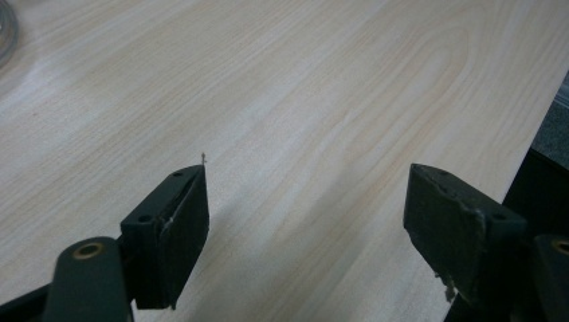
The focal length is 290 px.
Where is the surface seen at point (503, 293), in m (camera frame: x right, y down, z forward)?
(0.049, 0.029, 0.063)

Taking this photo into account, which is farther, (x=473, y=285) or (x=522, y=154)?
(x=522, y=154)

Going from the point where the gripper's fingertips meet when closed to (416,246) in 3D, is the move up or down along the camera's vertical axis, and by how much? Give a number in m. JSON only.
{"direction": "down", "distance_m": 0.020}

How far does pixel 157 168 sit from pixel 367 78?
114 millimetres

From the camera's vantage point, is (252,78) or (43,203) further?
(252,78)

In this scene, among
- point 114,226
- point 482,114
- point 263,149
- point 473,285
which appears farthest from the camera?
point 482,114

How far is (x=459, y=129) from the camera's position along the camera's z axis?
14.7cm

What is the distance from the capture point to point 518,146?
14.6 cm

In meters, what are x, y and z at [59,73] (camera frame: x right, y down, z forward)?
(-0.106, -0.042, 0.137)

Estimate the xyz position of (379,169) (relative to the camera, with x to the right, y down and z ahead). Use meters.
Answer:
(0.044, 0.004, 0.132)

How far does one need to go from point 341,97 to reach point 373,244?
73 millimetres

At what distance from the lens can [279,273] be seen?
109 millimetres

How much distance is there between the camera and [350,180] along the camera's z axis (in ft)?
0.421

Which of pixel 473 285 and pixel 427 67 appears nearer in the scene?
pixel 473 285

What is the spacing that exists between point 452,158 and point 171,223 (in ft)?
0.426

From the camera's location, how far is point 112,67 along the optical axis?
142 millimetres

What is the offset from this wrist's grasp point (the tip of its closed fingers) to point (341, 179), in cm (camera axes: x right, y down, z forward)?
(1.5, 0.2, 1.6)

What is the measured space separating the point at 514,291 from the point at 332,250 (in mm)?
60

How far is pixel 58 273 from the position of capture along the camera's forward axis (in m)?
0.056

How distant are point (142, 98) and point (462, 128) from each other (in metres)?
0.158

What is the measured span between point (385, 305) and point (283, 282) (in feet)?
0.128

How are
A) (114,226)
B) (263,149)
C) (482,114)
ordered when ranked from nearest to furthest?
(114,226) < (263,149) < (482,114)

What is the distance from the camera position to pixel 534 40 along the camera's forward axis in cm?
18.3

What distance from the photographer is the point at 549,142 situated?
927 mm

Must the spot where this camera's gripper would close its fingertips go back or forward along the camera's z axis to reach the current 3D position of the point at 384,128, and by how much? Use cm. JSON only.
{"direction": "forward", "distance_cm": 3.0}

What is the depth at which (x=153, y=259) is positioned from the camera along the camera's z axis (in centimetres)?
6.4

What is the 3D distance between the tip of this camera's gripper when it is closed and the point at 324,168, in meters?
0.019
